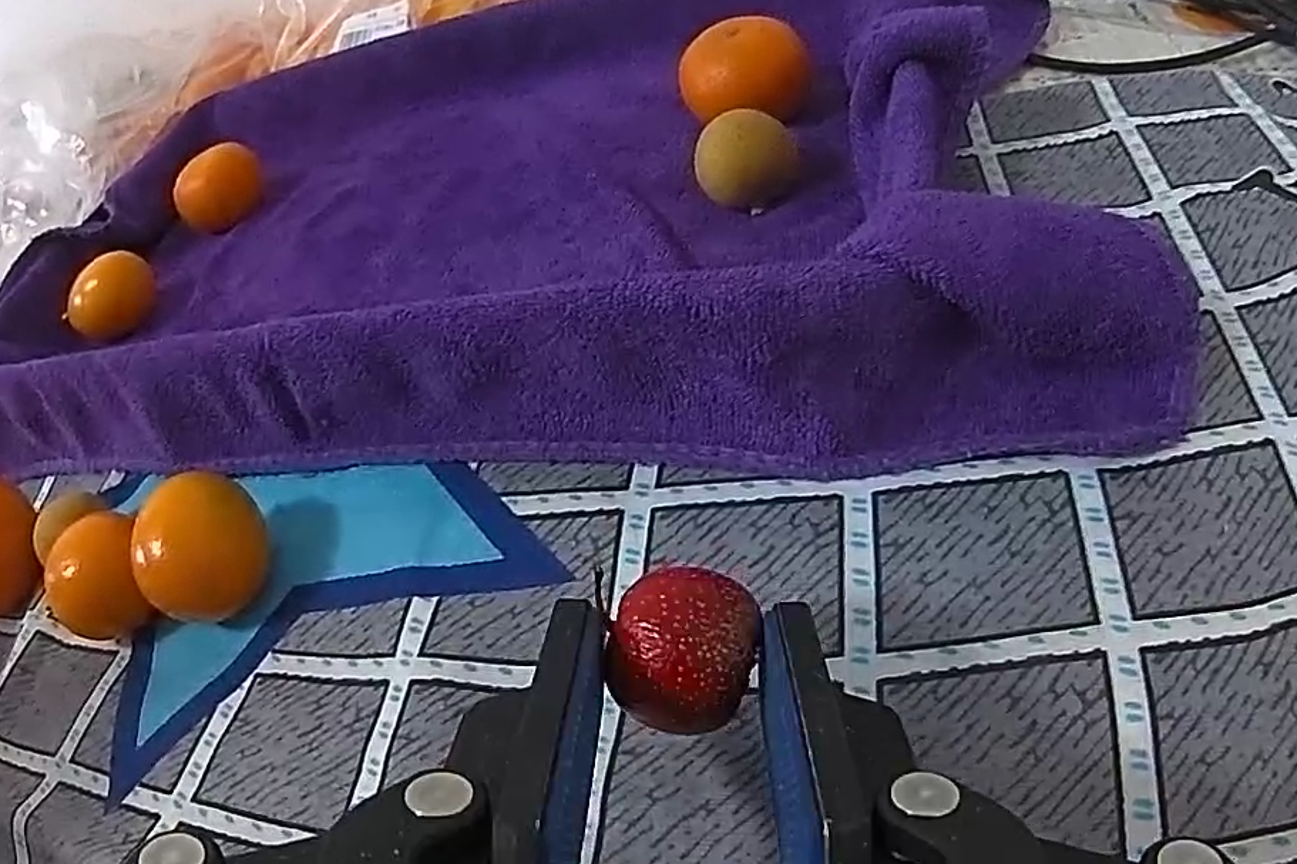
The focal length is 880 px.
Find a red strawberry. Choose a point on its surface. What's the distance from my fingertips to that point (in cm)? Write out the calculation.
Where the fingertips would meet: at (687, 646), depth ≈ 12.9 cm
Red strawberry: at (686, 665), depth ≈ 11.2 cm
Ahead = object depth - fingertip depth = 11.2 - 12.9 = -1.7 cm
Right of the fingertips ≈ 0.0 cm
Down from the fingertips ≈ -0.2 cm
Straight-line distance = √(ahead² + right² + down²) = √((-1.7)² + 0.0² + (-0.2)²) = 1.7 cm
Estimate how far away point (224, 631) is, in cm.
17.6
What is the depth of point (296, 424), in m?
0.197
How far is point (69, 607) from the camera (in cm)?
17.0
